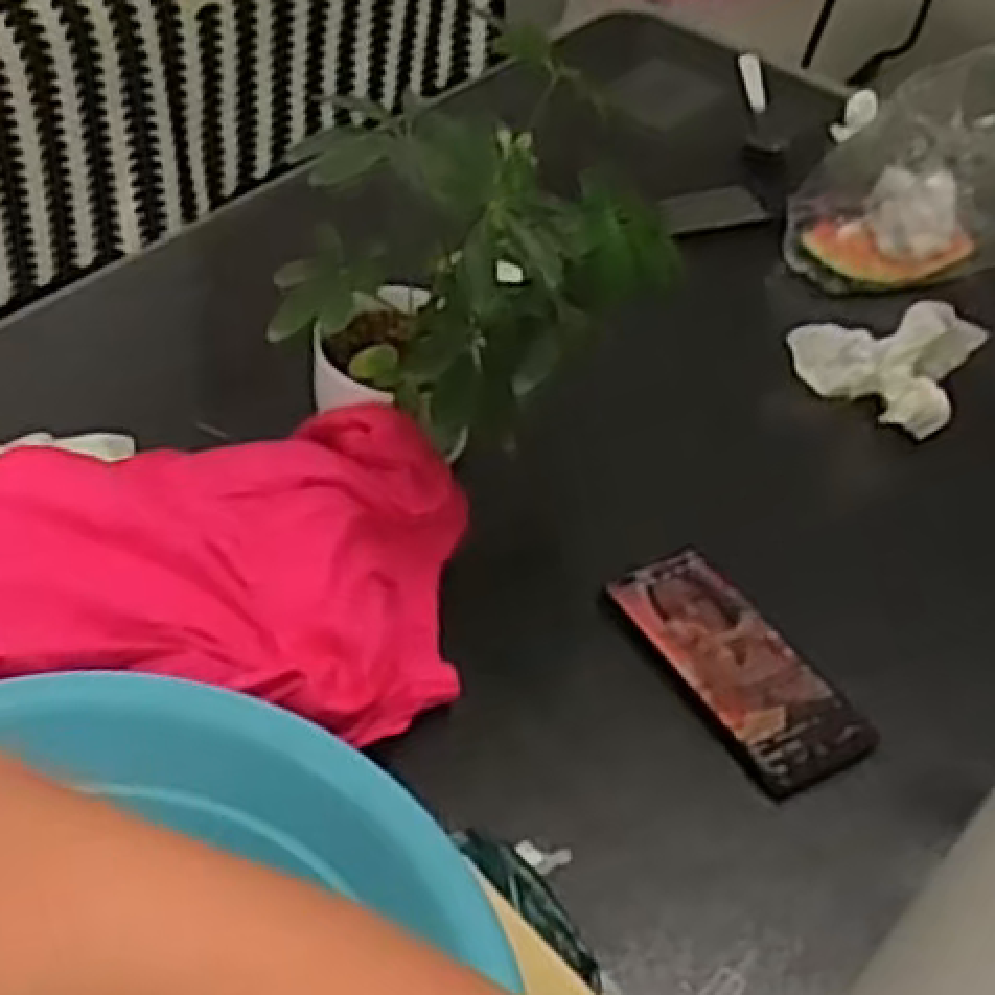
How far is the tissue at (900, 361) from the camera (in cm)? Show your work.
Edge pixels: (786, 336), (952, 410)
Real size: about 12.5 cm
Size in pixels = sqrt((952 - 786)^2 + (410 - 336)^2) = 182 px
Focal length: about 1370 px
Depth = focal length * real size / size in pixels = 1370 * 12.5 / 182 = 94.1 cm
